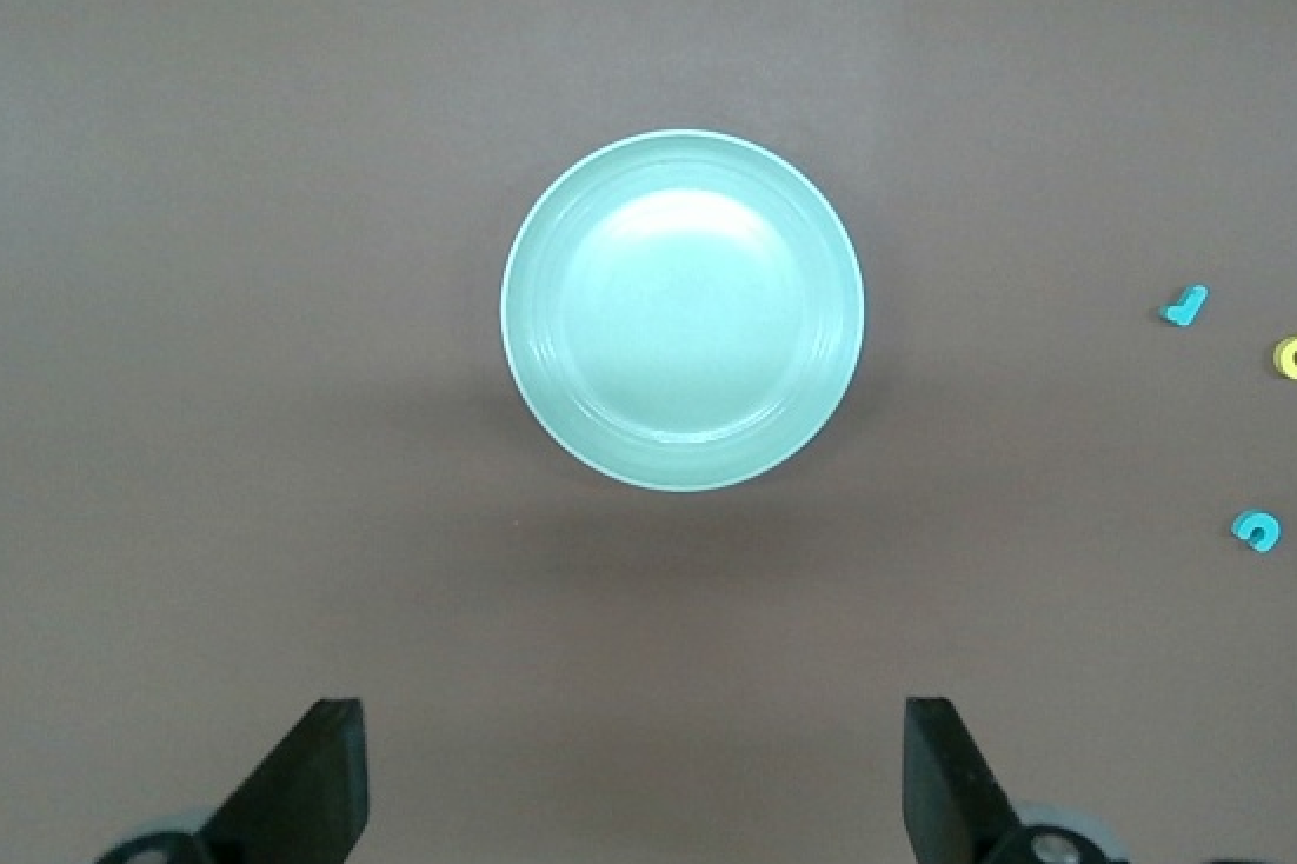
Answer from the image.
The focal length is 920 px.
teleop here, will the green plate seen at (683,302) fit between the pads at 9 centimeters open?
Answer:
nope
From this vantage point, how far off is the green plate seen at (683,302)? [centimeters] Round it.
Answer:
51 centimeters
